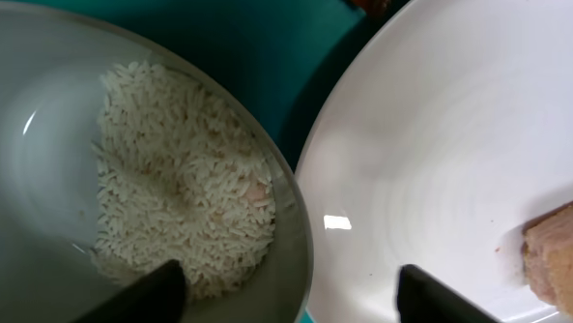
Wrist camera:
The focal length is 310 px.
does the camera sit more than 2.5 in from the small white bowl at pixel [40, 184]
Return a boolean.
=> True
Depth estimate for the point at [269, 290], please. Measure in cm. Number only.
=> 10.8
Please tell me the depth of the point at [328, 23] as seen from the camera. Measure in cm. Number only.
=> 10.3
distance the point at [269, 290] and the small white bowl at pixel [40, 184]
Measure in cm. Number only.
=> 9.3
